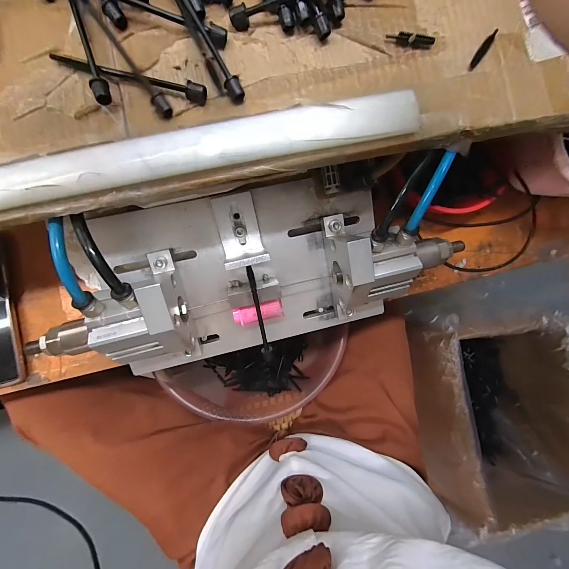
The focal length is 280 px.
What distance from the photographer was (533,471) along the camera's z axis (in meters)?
0.76

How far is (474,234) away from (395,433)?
0.30 m

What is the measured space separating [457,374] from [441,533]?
13.12 inches

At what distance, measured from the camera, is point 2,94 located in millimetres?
186

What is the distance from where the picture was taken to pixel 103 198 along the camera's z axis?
0.18 meters

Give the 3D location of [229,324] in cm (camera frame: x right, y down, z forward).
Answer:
(-5.8, 4.2, 29.8)

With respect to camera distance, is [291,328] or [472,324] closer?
[291,328]

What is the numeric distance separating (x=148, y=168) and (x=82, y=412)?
0.37m

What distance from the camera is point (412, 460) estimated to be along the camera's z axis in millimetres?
417

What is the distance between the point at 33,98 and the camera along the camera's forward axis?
18.7 centimetres

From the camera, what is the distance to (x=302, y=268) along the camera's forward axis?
0.29 m

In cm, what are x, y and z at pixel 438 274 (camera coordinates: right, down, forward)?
(18.6, -1.2, 34.4)

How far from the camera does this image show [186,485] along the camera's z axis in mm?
394

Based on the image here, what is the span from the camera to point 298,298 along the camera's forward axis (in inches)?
11.94

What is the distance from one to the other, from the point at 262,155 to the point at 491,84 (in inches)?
6.91

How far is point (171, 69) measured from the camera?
194 millimetres

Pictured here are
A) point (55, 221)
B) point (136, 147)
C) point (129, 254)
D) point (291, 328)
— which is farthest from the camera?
point (291, 328)

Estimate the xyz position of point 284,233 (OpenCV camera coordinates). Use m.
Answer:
(0.000, -0.051, 0.285)

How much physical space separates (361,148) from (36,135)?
214 millimetres

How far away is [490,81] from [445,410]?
2.057 ft

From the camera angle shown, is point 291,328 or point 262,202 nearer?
point 262,202

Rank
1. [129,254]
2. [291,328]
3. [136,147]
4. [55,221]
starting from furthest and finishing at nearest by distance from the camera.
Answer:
[291,328], [129,254], [55,221], [136,147]

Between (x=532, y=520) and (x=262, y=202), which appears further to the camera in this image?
(x=532, y=520)
